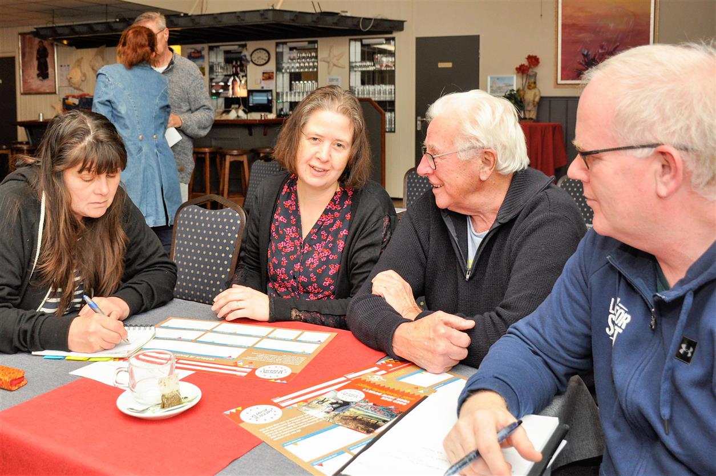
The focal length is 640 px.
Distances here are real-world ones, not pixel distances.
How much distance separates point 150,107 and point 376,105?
16.1ft

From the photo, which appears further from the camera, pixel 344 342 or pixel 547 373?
pixel 344 342

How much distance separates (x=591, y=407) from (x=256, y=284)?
1.34 m

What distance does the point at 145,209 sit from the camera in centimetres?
394

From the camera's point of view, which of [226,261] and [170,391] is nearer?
[170,391]

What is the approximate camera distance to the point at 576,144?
48.6 inches

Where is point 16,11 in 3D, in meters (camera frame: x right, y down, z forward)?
(-5.85, -3.89, 11.04)

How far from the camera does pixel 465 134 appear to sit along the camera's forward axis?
2.00 meters

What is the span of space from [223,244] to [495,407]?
1.94 metres

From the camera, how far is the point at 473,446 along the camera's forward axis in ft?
3.61

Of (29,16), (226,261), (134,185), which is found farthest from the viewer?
(29,16)

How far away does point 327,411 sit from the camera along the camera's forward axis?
4.26 ft

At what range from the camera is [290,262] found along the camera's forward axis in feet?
7.97

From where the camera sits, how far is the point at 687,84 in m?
1.06

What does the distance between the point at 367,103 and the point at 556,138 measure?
2538 mm

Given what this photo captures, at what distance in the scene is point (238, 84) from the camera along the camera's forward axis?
36.3 ft

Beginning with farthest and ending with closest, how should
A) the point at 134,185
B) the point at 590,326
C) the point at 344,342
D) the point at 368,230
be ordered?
1. the point at 134,185
2. the point at 368,230
3. the point at 344,342
4. the point at 590,326

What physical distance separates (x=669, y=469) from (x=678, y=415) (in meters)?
0.10

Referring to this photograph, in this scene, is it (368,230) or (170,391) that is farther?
(368,230)

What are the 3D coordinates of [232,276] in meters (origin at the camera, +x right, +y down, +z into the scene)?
(-0.52, 0.16, 2.65)

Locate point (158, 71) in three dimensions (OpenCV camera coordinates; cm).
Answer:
(-135, -113, 437)

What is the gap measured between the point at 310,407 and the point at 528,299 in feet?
2.27

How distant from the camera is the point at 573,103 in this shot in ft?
30.2
